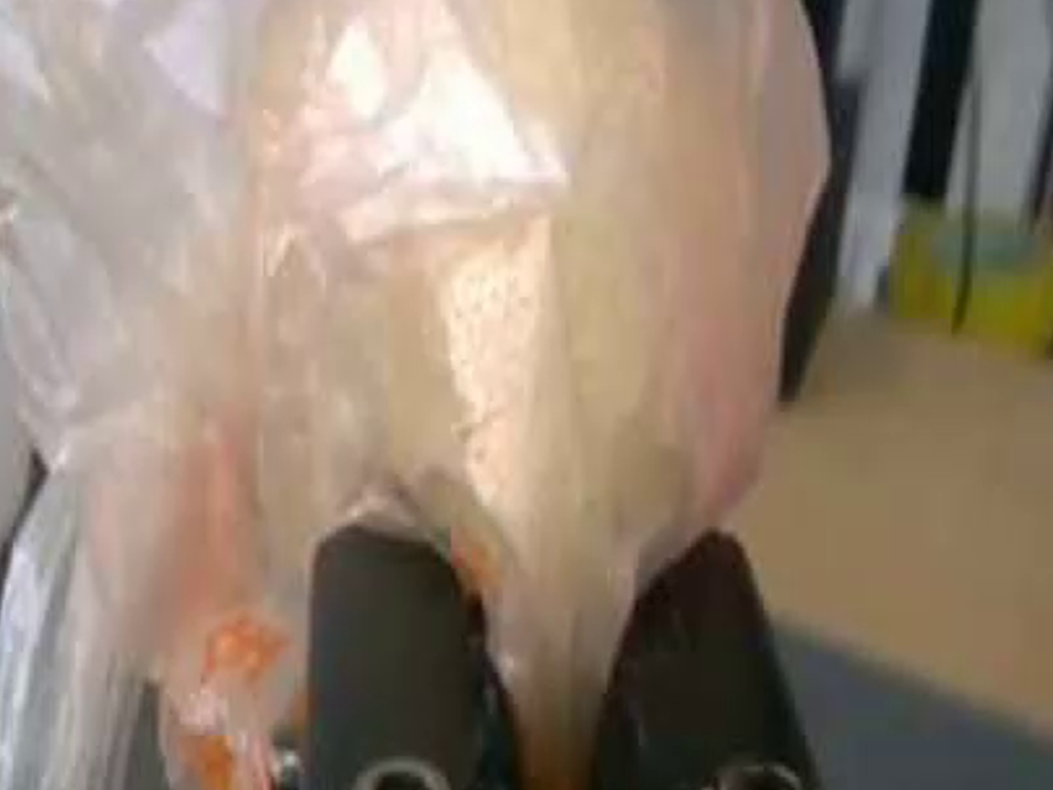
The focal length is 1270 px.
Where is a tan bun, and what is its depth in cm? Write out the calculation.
Location: (392, 144)
Edge pixels: (260, 395), (700, 384)
Span in the image = sqrt((700 - 260)^2 + (395 - 384)^2) = 440 px
Physical span ≈ 4.1 cm
Distance from the camera = focal length * physical span / span in the image = 1270 * 4.1 / 440 = 11.8 cm
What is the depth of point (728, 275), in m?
0.12
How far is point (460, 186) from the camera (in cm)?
11.2
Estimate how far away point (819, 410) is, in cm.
60.7
